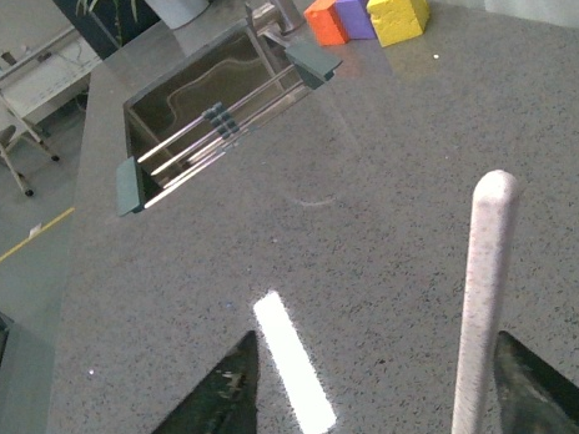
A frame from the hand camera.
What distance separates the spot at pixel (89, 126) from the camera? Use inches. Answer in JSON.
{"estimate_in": 48.0}

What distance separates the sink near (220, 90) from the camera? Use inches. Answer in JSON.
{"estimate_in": 39.4}

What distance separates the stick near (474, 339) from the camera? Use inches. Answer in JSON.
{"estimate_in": 3.4}

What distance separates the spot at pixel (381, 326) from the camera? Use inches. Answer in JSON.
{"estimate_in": 13.7}

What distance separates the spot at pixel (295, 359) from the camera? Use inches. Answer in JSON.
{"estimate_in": 14.4}

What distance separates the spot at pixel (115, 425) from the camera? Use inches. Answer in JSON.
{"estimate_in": 16.5}

